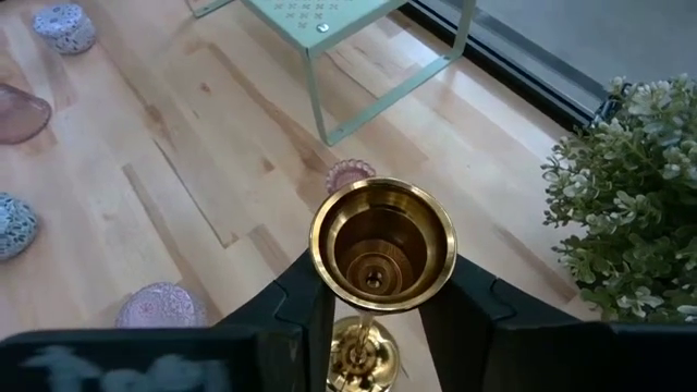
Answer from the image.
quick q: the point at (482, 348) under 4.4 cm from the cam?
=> no
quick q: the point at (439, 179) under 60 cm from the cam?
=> yes
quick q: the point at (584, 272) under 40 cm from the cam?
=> yes
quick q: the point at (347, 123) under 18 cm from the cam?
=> no
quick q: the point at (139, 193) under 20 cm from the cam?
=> no
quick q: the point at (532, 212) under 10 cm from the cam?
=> no
